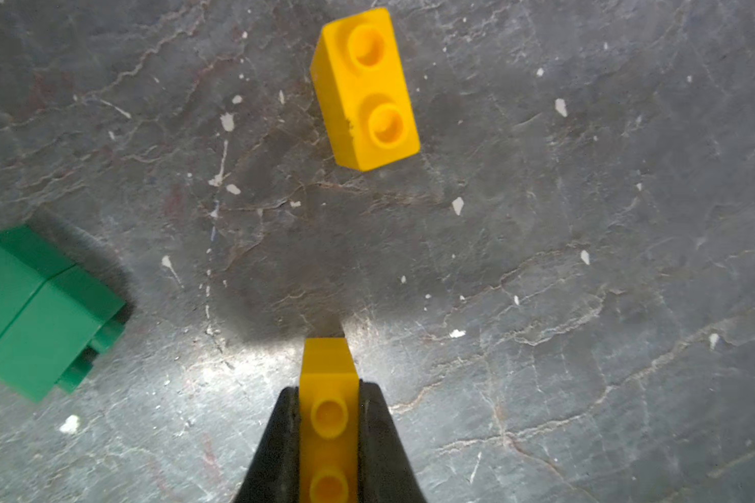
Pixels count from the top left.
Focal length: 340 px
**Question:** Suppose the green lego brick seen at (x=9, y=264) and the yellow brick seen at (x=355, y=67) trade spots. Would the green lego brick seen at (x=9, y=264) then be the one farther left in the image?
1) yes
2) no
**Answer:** 2

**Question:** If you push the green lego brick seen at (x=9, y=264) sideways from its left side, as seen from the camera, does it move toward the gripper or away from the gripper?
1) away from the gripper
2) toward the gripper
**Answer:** 2

